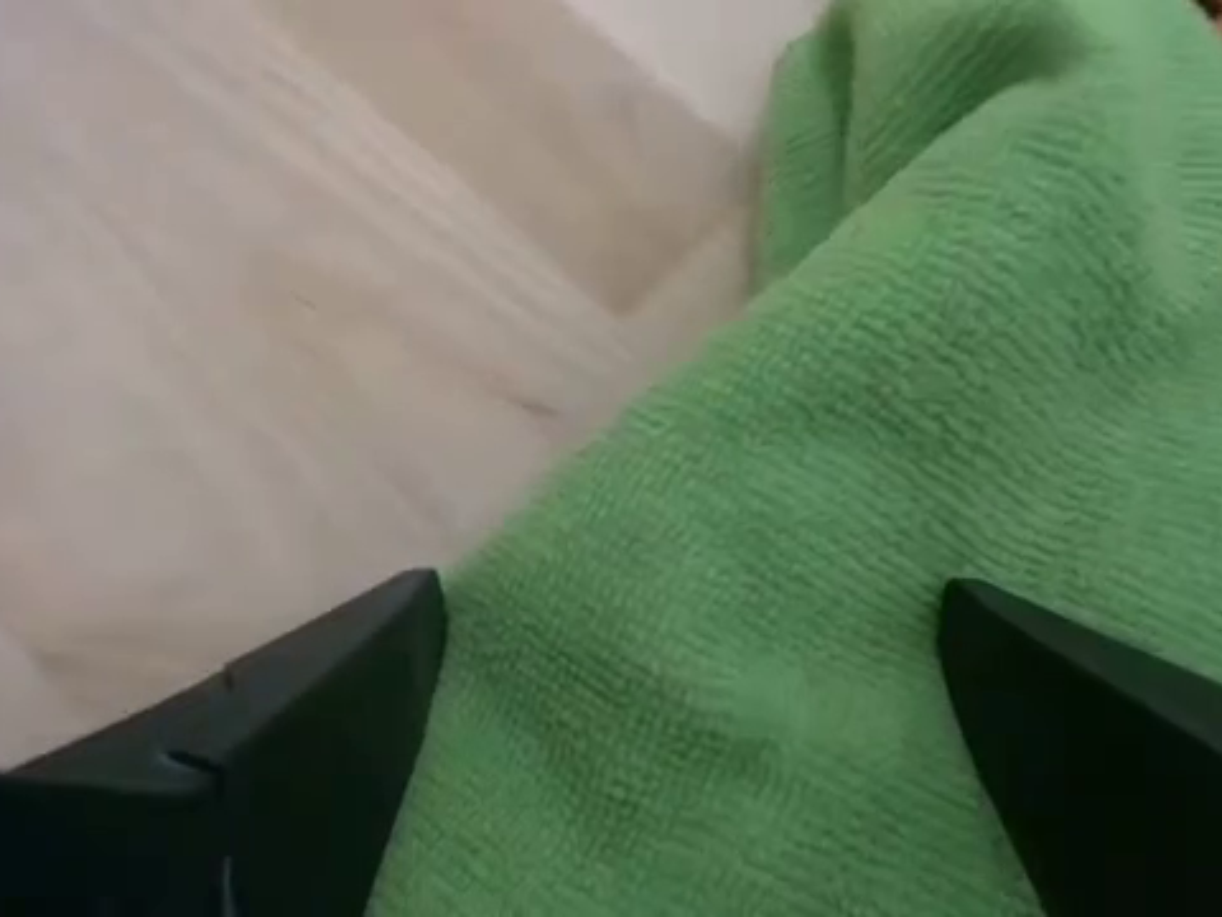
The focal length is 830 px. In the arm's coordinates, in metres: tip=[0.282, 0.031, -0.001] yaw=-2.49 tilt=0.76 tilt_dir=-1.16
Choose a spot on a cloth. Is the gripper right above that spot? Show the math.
Cloth: at (821, 587)
Spot straight below the gripper: (699, 602)
Error right in the picture ≈ 0.013 m
Error up in the picture ≈ 0.001 m
Picture right, in the arm's axes = (cos(yaw), sin(yaw)) = (cos(-2.49), sin(-2.49)) = (-0.795, -0.606)
Picture up, in the arm's axes = (-sin(yaw), cos(yaw)) = (0.606, -0.795)
Move = error right × picture right + error up × picture up = 0.013 × (-0.795, -0.606) + 0.001 × (0.606, -0.795) = (-0.010, -0.009) m
Target = tip + move = (0.282, 0.031) + (-0.010, -0.009) = (0.272, 0.022) m
Distance to move = √((-0.010)² + (-0.009)²) = 0.013 m
Lined up (within 0.02 m)? 0.013 < 0.02, so yes
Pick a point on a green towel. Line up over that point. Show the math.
Green towel: at (948, 383)
Spot straight below the gripper: (699, 602)
Error right in the picture ≈ 0.027 m
Error up in the picture ≈ 0.026 m
Picture right, in the arm's axes = (cos(yaw), sin(yaw)) = (cos(-2.49), sin(-2.49)) = (-0.795, -0.606)
Picture up, in the arm's axes = (-sin(yaw), cos(yaw)) = (0.606, -0.795)
Move = error right × picture right + error up × picture up = 0.027 × (-0.795, -0.606) + 0.026 × (0.606, -0.795) = (-0.006, -0.037) m
Target = tip + move = (0.282, 0.031) + (-0.006, -0.037) = (0.276, -0.006) m
Distance to move = √((-0.006)² + (-0.037)²) = 0.037 m
Lined up to begin with (within 0.02 m)? 0.037 ≥ 0.02, so no
